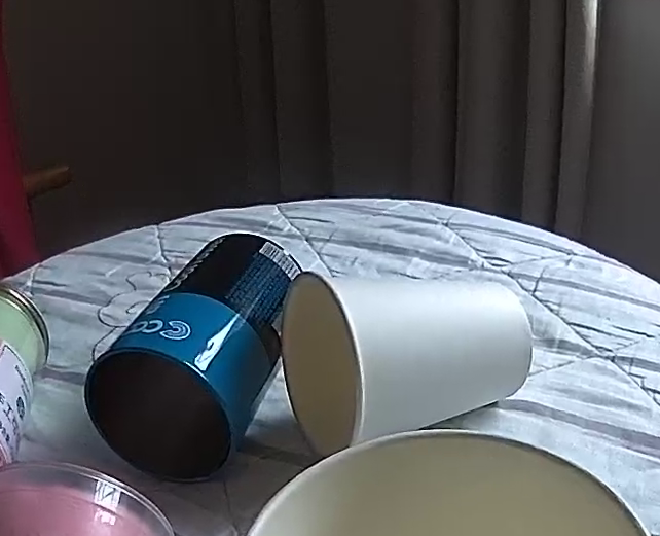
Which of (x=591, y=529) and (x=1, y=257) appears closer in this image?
(x=591, y=529)

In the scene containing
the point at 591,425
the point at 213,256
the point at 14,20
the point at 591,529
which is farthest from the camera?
the point at 14,20

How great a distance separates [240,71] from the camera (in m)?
1.276

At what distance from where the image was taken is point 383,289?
0.759 ft

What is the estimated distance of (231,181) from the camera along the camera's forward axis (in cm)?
153.9

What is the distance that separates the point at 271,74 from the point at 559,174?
0.630m

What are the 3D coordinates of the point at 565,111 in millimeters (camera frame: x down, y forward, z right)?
(-221, 791, 305)

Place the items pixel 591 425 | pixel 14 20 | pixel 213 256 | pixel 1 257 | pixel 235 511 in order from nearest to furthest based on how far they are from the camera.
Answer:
pixel 235 511 → pixel 591 425 → pixel 213 256 → pixel 1 257 → pixel 14 20

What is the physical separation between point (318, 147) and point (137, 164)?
1.479ft

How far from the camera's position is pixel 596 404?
0.861 ft

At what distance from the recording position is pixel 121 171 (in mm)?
1377

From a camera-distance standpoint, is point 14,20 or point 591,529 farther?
point 14,20

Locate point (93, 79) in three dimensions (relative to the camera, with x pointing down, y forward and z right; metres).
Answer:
(-0.435, 1.287, -0.511)

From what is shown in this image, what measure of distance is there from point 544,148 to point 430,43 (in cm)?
23.7

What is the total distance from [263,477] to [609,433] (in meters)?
0.147

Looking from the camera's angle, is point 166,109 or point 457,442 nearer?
point 457,442

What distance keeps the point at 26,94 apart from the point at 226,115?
48.0cm

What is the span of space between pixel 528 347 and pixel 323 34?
3.255 ft

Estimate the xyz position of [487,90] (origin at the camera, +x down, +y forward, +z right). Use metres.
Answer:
(-0.259, 0.856, 0.215)

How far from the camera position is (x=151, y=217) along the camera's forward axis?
57.19 inches

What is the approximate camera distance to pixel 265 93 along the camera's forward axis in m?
1.242

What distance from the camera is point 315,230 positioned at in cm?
45.7

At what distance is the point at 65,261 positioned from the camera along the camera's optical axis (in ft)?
1.493
